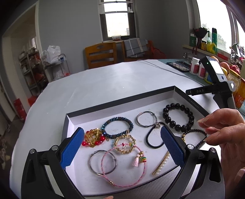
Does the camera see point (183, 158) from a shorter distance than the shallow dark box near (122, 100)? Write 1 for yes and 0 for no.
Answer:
1
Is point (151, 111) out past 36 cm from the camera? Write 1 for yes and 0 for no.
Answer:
0
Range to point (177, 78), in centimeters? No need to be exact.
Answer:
37 cm
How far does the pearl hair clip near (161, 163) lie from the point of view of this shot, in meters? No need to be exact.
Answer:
0.12 m
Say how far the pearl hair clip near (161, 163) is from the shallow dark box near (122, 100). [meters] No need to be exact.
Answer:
0.15 m
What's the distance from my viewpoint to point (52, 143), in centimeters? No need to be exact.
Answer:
16 cm
